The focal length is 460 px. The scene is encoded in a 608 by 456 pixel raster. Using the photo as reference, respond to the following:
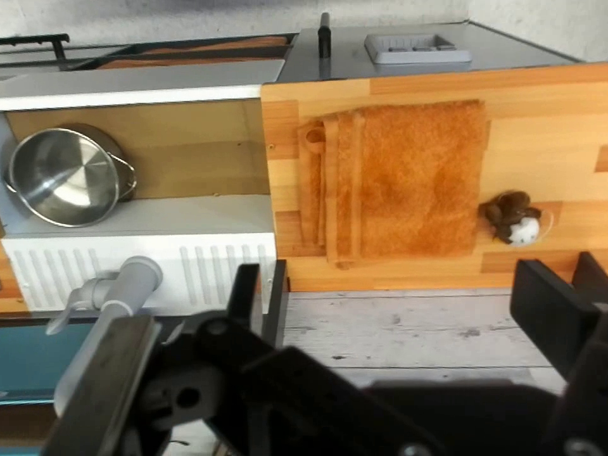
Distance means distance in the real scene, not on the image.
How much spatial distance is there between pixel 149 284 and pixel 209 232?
0.091m

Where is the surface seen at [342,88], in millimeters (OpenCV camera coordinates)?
(38, -136, 451)

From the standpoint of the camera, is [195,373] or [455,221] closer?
[195,373]

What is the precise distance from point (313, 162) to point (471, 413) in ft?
1.332

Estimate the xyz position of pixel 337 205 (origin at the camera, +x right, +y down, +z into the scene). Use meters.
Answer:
(0.036, -0.024, 0.495)

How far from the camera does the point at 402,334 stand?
467mm

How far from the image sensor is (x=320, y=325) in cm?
49.0

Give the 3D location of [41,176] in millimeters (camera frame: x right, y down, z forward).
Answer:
(-315, -62, 564)

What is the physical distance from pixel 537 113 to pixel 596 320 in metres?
0.377

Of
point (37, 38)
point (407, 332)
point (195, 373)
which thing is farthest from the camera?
point (37, 38)

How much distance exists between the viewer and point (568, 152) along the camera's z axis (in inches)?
18.05

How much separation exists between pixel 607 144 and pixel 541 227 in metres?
0.102

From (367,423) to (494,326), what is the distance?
1.443ft

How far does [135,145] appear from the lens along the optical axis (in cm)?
57.5

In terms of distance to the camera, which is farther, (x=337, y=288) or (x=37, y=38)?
(x=37, y=38)

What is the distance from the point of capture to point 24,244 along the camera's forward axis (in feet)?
1.799

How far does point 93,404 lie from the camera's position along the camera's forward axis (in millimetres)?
88

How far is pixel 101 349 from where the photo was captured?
104mm

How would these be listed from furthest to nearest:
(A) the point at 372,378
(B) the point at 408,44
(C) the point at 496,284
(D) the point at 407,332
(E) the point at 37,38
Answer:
(E) the point at 37,38, (B) the point at 408,44, (C) the point at 496,284, (D) the point at 407,332, (A) the point at 372,378

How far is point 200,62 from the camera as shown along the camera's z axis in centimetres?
62.4

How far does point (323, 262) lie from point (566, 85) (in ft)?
0.985

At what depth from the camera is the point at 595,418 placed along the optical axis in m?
0.074

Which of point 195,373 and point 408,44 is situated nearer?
point 195,373
